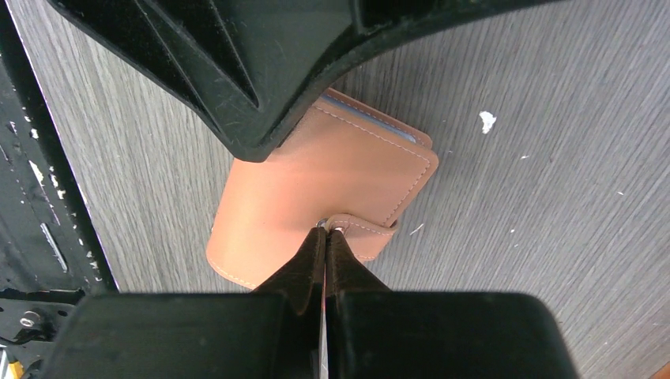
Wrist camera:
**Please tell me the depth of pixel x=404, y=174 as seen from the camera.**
13.5 centimetres

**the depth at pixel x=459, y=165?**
15.8 centimetres

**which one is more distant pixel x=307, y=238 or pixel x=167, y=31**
Pixel x=307, y=238

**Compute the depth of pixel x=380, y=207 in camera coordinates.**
14.4 centimetres

